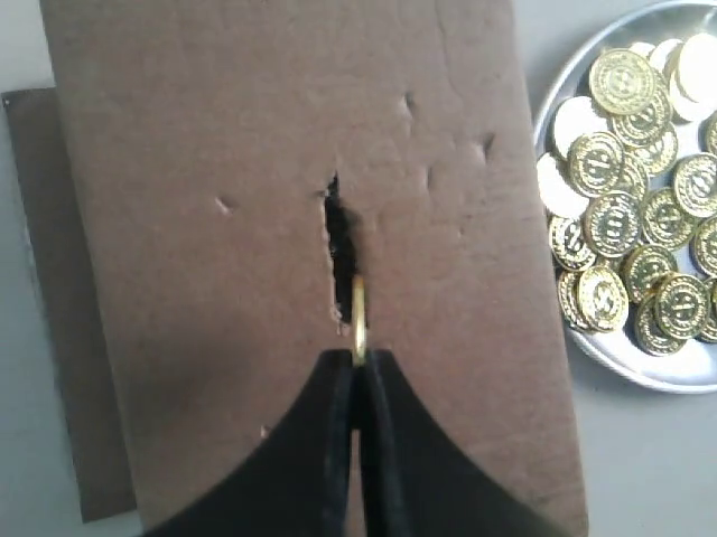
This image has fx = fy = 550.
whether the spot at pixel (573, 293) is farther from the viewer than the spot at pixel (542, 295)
yes
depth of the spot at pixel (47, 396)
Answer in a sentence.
The camera is separated from the spot at pixel (47, 396) by 0.247 m.
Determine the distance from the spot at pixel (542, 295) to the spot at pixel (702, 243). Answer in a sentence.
The Euclidean distance from the spot at pixel (542, 295) to the spot at pixel (702, 243) measures 0.183 m.
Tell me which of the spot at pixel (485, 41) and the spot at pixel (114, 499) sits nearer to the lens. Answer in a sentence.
Comparing the spot at pixel (485, 41) with the spot at pixel (114, 499), the nearer to the camera is the spot at pixel (485, 41).
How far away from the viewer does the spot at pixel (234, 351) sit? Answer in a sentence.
In camera coordinates, the spot at pixel (234, 351) has a depth of 0.156 m.
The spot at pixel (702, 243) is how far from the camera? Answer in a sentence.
Seen from the camera, the spot at pixel (702, 243) lies at a depth of 0.301 m.
